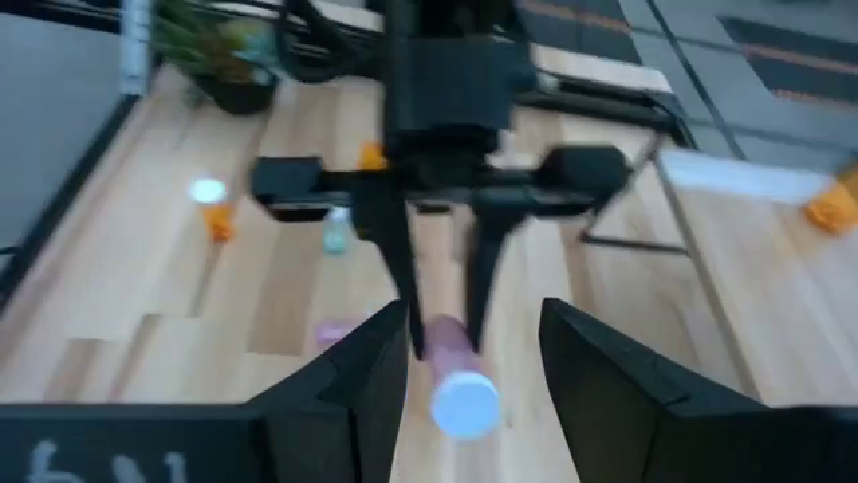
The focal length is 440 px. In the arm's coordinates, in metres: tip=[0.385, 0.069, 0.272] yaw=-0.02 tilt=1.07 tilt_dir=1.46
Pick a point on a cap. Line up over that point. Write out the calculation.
Cap: at (465, 404)
Going straight down, the gripper lands at: (431, 413)
Gap right in the image ≈ 0.014 m
Gap up in the image ≈ 0.003 m
Image right, in the arm's axes = (cos(yaw), sin(yaw)) = (cos(-0.02), sin(-0.02)) = (1.000, -0.020)
Image up, in the arm's axes = (-sin(yaw), cos(yaw)) = (0.020, 1.000)
Move = gap right × image right + gap up × image up = 0.014 × (1.000, -0.020) + 0.003 × (0.020, 1.000) = (0.014, 0.003) m
Goal = tip + move = (0.385, 0.069) + (0.014, 0.003) = (0.399, 0.072) m
Length of the move = √(0.014² + 0.003²) = 0.014 m
Already lined up (within 0.02 m)? 0.014 < 0.02, so yes
